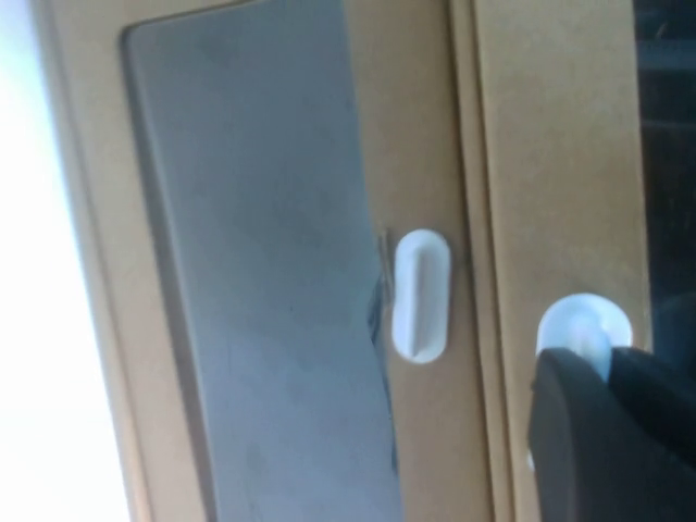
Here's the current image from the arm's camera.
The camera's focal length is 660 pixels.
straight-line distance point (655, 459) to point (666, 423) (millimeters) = 14
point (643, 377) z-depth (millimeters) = 99
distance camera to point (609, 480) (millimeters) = 72
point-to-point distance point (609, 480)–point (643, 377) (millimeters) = 32
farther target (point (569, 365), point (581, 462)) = point (569, 365)
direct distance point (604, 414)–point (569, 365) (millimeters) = 18
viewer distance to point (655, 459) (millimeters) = 77
